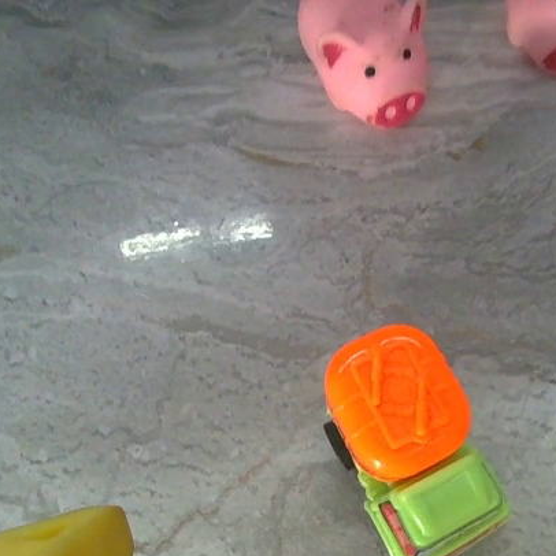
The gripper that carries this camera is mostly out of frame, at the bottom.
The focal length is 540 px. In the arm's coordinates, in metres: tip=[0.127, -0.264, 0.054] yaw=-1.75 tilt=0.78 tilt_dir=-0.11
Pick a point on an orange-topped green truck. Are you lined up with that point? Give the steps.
Orange-topped green truck: at (412, 445)
Spot straight below the gripper: (366, 527)
Offset right in the picture ≈ 0.010 m
Offset up in the picture ≈ 0.015 m
Picture right, in the arm's axes = (cos(yaw), sin(yaw)) = (cos(-1.75), sin(-1.75)) = (-0.178, -0.984)
Picture up, in the arm's axes = (-sin(yaw), cos(yaw)) = (0.984, -0.178)
Move = offset right × picture right + offset up × picture up = 0.010 × (-0.178, -0.984) + 0.015 × (0.984, -0.178) = (0.013, -0.013) m
Target = tip + move = (0.127, -0.264) + (0.013, -0.013) = (0.140, -0.277) m
Length of the move = √(0.013² + (-0.013)²) = 0.018 m
Lined up (within 0.02 m)? 0.018 < 0.02, so yes
